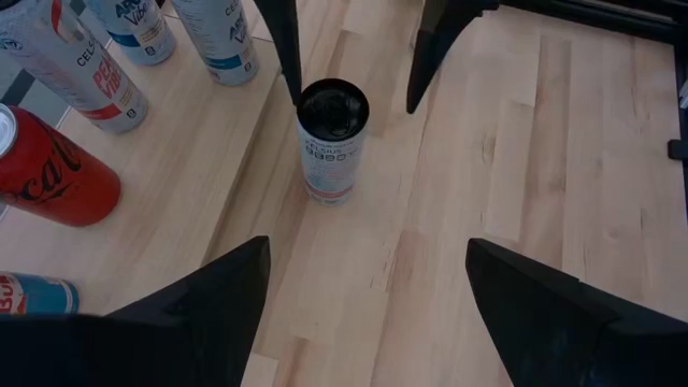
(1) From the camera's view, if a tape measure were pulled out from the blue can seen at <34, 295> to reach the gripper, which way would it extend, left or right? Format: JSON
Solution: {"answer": "right"}
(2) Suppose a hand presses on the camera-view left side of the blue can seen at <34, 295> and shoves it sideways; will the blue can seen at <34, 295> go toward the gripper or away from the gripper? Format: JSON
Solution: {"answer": "toward the gripper"}
